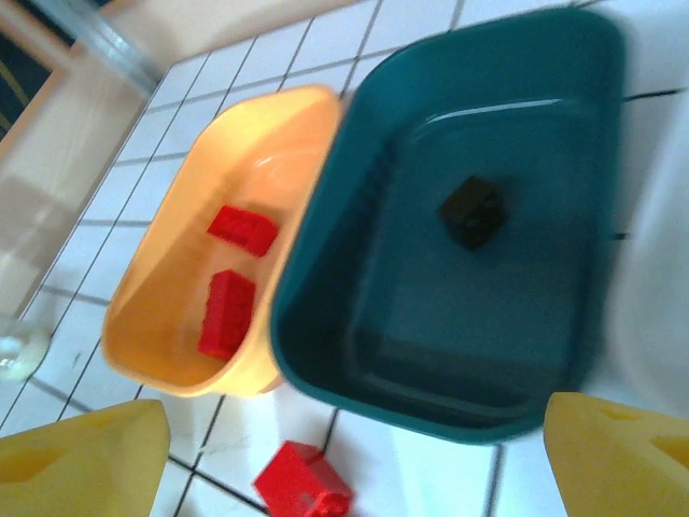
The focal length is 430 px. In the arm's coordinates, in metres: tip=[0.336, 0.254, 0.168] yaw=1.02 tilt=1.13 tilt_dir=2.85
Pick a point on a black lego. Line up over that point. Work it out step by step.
Black lego: at (472, 210)
Spot straight below the gripper: (506, 492)
Error right in the picture ≈ 0.019 m (measured in the arm's xy plane; from this camera angle, the point appears left of the landing spot)
Error up in the picture ≈ 0.139 m
Picture right, in the arm's axes = (cos(yaw), sin(yaw)) = (cos(1.02), sin(1.02)) = (0.523, 0.852)
Picture up, in the arm's axes = (-sin(yaw), cos(yaw)) = (-0.852, 0.523)
Move = error right × picture right + error up × picture up = 0.019 × (0.523, 0.852) + 0.139 × (-0.852, 0.523) = (-0.108, 0.089) m
Target = tip + move = (0.336, 0.254) + (-0.108, 0.089) = (0.228, 0.343) m
Length of the move = √((-0.108)² + 0.089²) = 0.140 m
Lined up before moving (within 0.02 m)? 0.140 ≥ 0.02, so no
